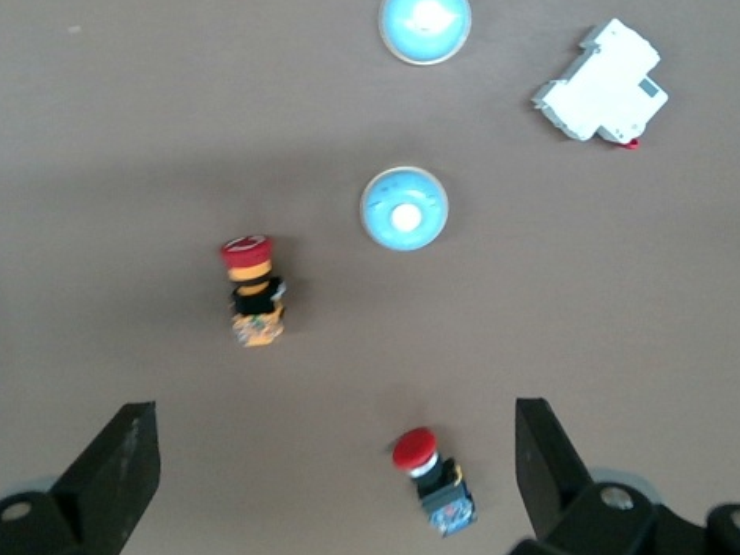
> To make the white breaker bump the red push button at (426, 480) by a sideways shove, should the shove go rightward or leftward, as the camera sees it?
leftward
> From this camera angle, which side of the red push button at (426, 480) should you avoid searching to find the white breaker: left or right?
left
> If the goal is to get the red-capped switch farther from the photo's vertical midline, should I tap its right or left side?
right
> The red-capped switch lands on which side, left or right, if the image is flipped side-to-side?
right
